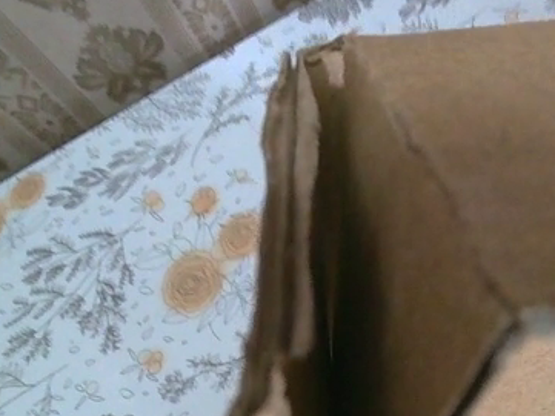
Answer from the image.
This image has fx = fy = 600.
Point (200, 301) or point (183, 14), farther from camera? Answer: Point (183, 14).
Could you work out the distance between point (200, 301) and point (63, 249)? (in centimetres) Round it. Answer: About 11 cm.
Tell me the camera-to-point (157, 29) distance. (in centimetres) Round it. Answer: About 44 cm.
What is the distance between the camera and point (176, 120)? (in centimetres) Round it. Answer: About 44 cm.
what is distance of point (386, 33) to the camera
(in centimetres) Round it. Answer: About 41 cm.
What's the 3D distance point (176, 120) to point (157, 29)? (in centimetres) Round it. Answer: About 6 cm.
